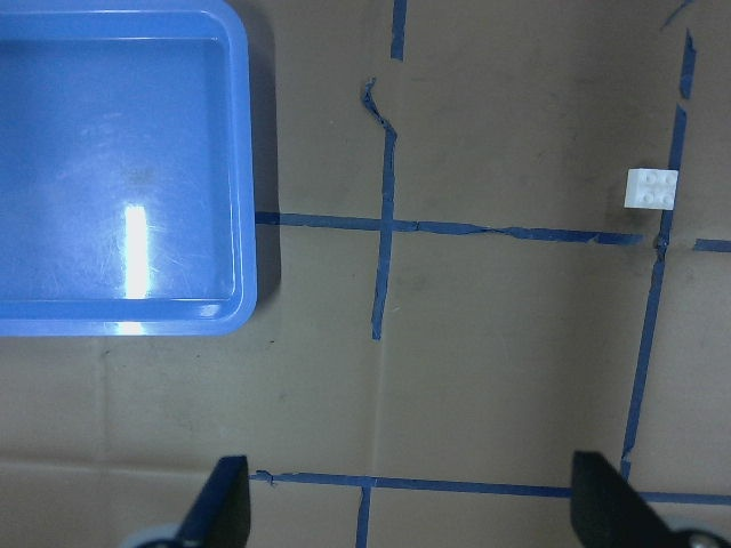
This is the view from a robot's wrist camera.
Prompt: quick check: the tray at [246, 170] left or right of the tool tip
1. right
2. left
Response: 2

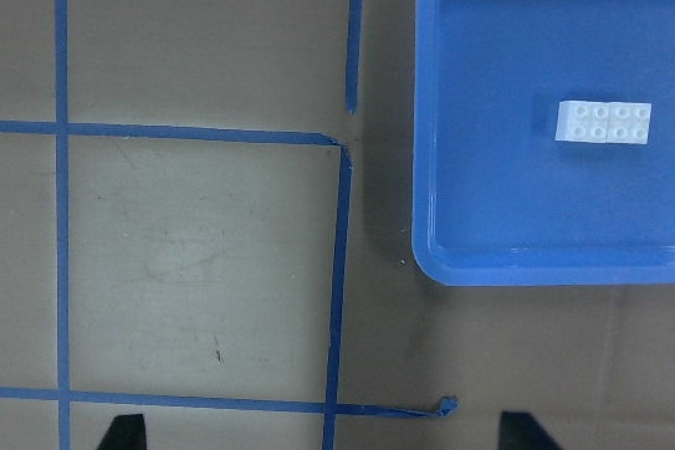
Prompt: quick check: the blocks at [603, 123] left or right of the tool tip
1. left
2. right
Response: 2

